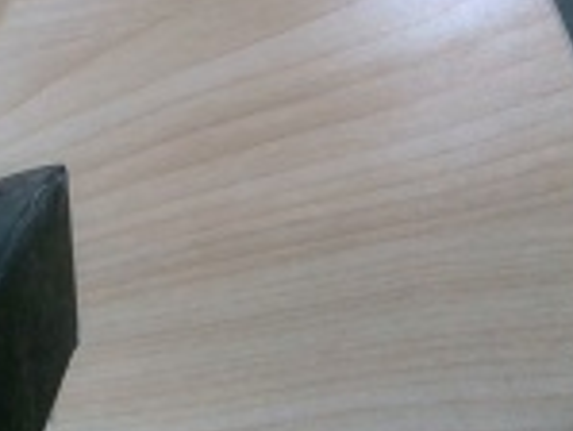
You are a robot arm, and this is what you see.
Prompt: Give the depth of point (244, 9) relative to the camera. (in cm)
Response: It's roughly 20.3cm from the lens.

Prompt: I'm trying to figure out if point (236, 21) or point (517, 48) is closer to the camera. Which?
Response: The nearer one is point (517, 48).

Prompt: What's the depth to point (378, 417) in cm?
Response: Close to 13.0cm.

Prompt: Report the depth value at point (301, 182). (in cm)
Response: The depth is 16.3cm.

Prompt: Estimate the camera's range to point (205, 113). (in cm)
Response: Roughly 18.4cm.

